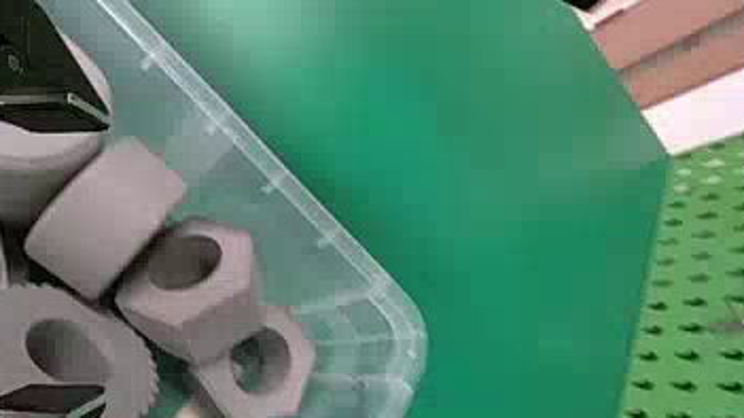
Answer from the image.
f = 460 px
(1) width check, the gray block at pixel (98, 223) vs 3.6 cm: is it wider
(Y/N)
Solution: Y.
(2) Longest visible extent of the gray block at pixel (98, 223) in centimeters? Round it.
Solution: 9
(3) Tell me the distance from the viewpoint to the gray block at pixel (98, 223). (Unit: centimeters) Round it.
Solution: 25
